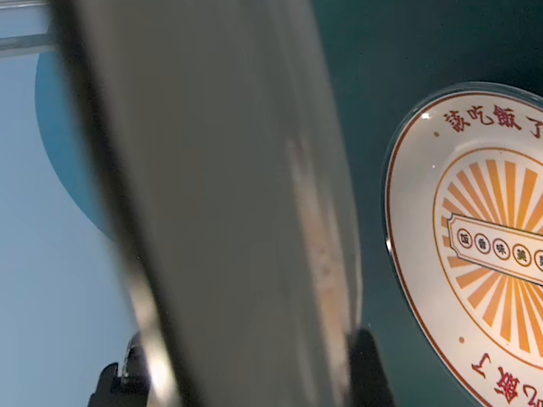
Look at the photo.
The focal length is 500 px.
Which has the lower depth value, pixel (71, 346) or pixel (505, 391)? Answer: Pixel (505, 391) is nearer the lens.
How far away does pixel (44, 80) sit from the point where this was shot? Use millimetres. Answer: About 865 millimetres.
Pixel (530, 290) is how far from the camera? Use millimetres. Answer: Approximately 300 millimetres.
